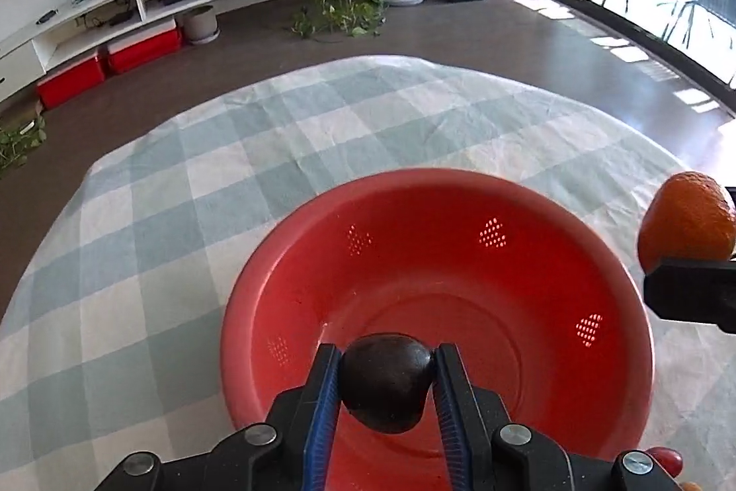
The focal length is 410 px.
1. Edge to edge, how wide is the dark purple plum? (Unit: centimetres) Return JSON.
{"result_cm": 2.5}
2. For this photo, is the dark purple plum or the empty red bowl closer to the camera? Return JSON.
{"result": "dark purple plum"}
